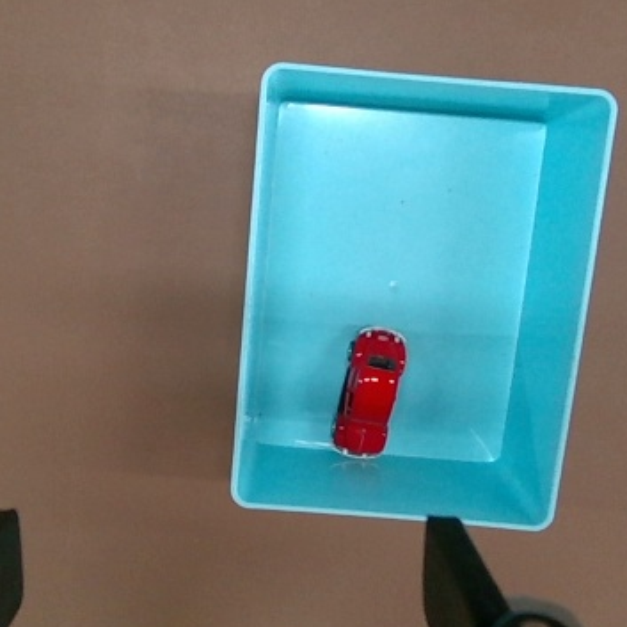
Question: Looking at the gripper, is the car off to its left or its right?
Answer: right

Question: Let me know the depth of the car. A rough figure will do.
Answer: approximately 0.57 meters

